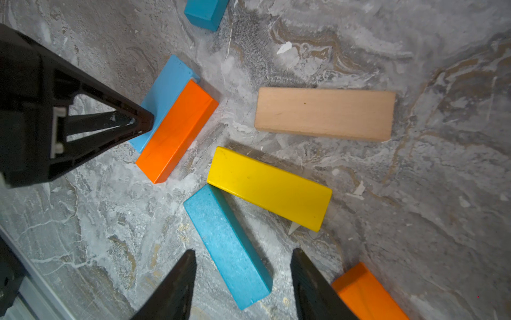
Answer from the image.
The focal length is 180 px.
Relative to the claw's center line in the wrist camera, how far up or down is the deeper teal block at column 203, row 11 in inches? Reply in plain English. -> Roughly 4.9 inches up.
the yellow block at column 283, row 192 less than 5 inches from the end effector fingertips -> yes
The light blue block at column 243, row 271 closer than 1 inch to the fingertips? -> no
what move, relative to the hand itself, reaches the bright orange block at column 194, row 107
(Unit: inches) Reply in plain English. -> 1.8 inches left, 2.2 inches up and 3.6 inches forward to reach the bright orange block at column 194, row 107.
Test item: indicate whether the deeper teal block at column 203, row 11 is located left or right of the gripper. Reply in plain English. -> Looks like left.
